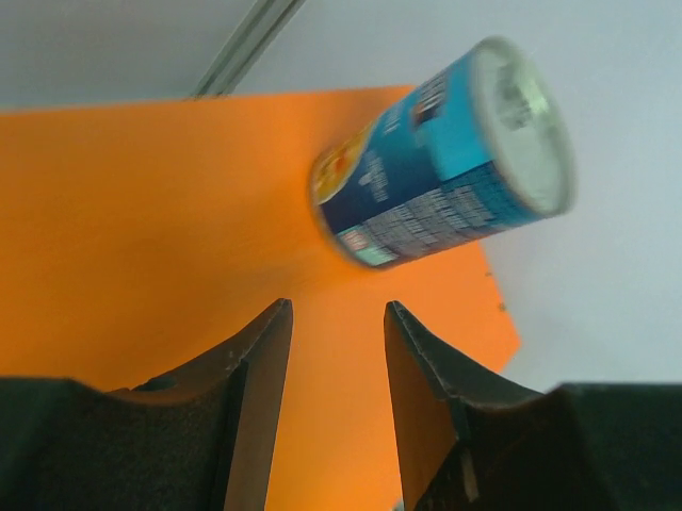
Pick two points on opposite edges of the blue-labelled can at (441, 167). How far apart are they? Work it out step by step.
Physical size ≈ 7.5 cm
Opposite edges: (396, 103), (489, 233)
Apparent size = √((489 − 396)² + (233 − 103)²) = 160 px
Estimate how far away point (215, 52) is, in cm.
55.2
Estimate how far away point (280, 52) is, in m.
0.522
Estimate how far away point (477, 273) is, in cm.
33.5
